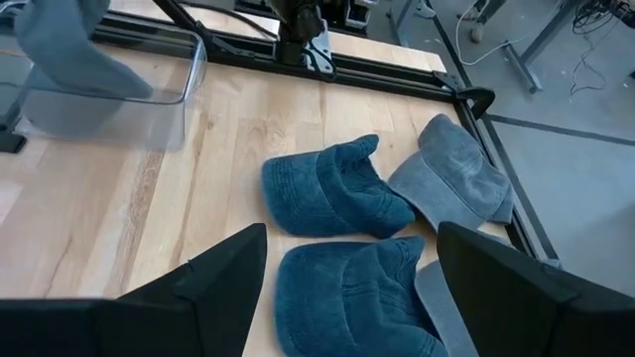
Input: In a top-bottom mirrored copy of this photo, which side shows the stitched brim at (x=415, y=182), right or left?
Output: Right.
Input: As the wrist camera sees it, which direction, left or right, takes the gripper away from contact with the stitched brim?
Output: Left.
